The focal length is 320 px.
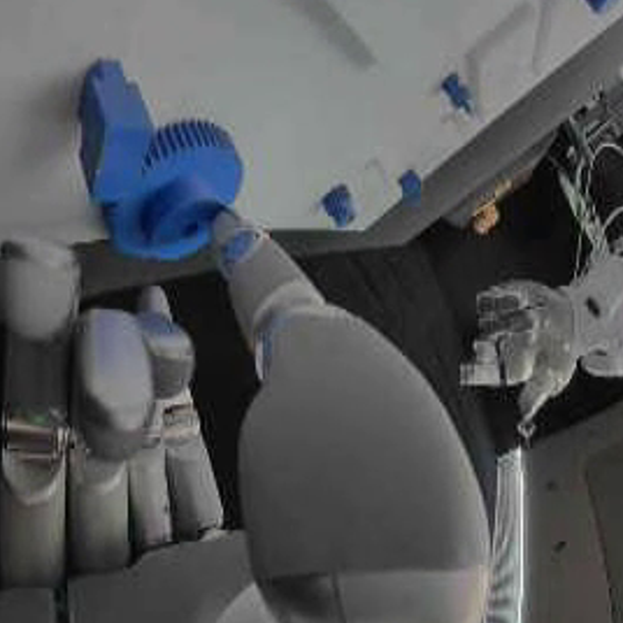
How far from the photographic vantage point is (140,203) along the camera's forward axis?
4.02 inches

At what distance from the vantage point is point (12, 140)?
0.183ft

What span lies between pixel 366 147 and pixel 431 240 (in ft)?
9.081

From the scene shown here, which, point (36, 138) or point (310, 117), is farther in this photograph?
point (310, 117)

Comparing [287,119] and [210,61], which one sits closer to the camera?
[210,61]

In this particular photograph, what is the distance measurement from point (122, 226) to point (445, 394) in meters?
1.915

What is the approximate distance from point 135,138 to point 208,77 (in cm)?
4.3

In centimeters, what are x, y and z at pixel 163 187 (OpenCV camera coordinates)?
(-5.2, -3.8, 10.3)

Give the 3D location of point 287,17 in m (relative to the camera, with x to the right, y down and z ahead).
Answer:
(-0.003, -0.077, 0.088)

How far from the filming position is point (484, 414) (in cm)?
247.8

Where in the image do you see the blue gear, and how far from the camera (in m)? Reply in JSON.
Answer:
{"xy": [175, 189], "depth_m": 0.104}

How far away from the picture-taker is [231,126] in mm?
118

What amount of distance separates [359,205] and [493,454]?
111.00 inches

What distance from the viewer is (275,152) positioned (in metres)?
0.152

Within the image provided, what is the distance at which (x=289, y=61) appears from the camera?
0.106 meters

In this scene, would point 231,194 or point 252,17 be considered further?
point 231,194

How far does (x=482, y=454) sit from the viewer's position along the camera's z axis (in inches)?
82.32

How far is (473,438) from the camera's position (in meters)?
1.991
